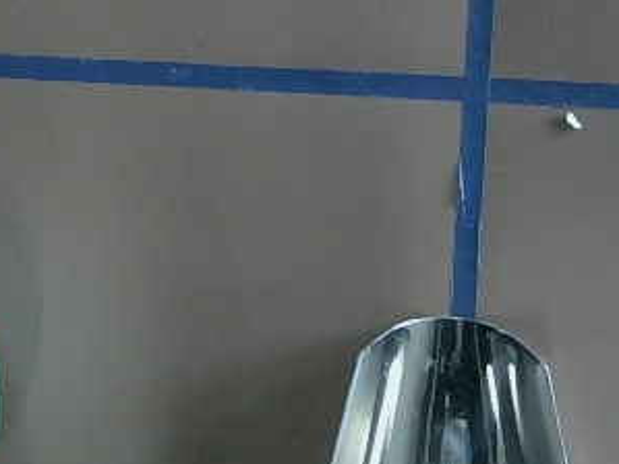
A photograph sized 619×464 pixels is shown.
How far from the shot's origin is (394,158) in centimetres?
37.8

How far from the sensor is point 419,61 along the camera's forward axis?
0.376m

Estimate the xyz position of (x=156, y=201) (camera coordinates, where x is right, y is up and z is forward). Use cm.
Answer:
(-6.2, 1.3, 39.5)

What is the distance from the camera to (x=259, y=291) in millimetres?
387

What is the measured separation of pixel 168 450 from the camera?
0.394 m

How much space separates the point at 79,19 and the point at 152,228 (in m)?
0.093

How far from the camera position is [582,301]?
366mm

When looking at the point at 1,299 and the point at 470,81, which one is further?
the point at 1,299

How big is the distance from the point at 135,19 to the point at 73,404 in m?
0.158

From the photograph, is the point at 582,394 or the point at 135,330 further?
the point at 135,330

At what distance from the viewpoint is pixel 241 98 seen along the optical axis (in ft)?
1.274

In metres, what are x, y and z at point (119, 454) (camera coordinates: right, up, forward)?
(-0.075, -0.088, 0.397)

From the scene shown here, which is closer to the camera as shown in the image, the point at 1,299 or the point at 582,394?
the point at 582,394

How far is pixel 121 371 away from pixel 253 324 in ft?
0.188

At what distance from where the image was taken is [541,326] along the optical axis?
0.369m

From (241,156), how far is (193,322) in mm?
69

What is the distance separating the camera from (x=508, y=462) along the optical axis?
13.81 inches

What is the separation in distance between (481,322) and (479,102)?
8.6 cm

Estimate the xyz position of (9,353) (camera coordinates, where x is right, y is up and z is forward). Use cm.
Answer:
(-12.2, -4.9, 40.6)

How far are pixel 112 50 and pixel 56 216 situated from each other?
0.072 metres

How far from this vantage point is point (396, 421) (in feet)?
1.167
